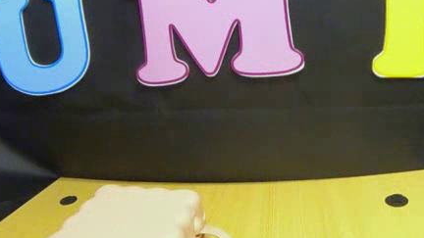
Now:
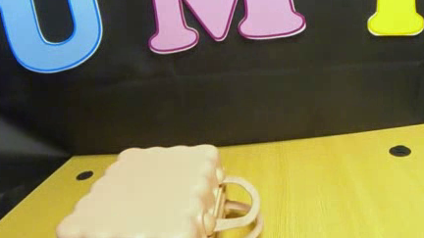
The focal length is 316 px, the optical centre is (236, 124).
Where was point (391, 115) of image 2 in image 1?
[391, 159]
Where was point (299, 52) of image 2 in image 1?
[296, 91]
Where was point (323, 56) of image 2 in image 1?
[321, 96]
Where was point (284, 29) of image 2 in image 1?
[280, 67]
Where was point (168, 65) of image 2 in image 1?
[156, 97]
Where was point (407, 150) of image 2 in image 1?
[404, 199]
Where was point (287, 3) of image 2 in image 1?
[285, 38]
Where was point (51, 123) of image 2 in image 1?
[38, 144]
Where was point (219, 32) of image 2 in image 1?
[210, 67]
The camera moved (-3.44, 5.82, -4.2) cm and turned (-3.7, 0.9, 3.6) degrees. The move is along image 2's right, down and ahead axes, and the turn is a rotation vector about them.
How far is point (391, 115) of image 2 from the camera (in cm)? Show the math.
Same point in image 1: (391, 159)
Lens distortion: too large to triangulate
Depth by eye ≈ 79.2 cm
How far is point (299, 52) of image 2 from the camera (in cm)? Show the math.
Same point in image 1: (296, 91)
Lens distortion: too large to triangulate
Depth by eye ≈ 70.7 cm
